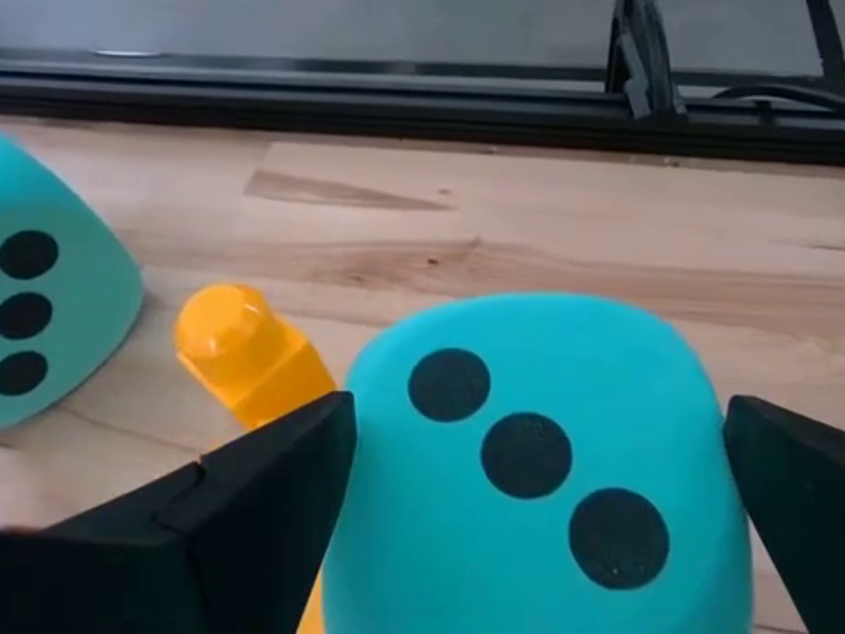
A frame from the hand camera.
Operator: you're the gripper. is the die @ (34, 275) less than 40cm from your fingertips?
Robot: Yes.
